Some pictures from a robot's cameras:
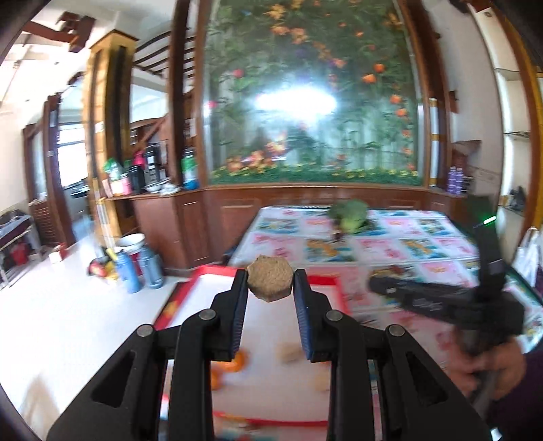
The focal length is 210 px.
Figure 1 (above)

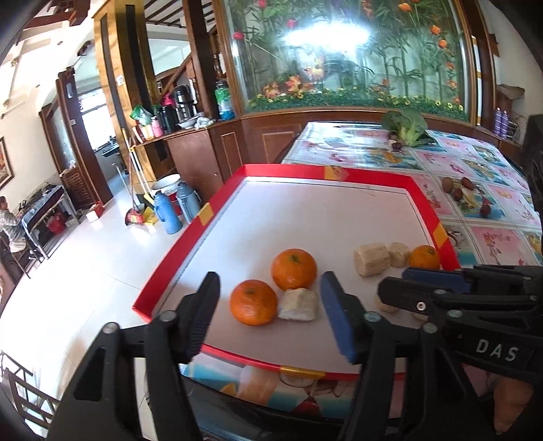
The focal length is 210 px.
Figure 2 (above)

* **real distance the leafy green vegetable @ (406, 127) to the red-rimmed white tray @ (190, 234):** 0.517 meters
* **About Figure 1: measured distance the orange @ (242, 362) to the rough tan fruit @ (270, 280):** 0.147 meters
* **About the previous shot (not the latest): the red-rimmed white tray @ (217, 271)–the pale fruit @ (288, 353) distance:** 0.213 meters
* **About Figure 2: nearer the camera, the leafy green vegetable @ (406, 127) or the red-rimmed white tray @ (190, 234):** the red-rimmed white tray
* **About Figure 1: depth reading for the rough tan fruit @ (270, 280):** 0.114 meters
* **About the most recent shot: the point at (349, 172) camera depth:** 0.268 meters
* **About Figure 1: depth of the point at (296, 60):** 1.133 meters
